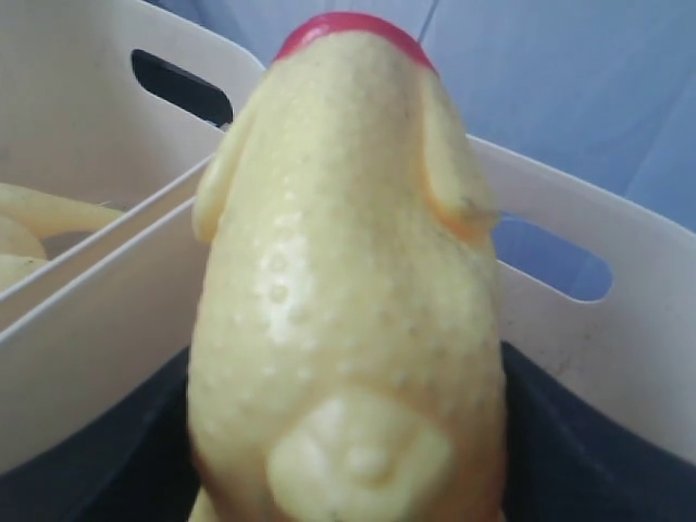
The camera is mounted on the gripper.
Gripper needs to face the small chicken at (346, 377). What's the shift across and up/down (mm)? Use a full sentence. To aim the arm at the small chicken at (346, 377), jog it 2 mm to the left and 29 mm up.
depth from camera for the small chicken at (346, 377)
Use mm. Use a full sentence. Measured from the camera, the small chicken at (346, 377) is 75 mm away.
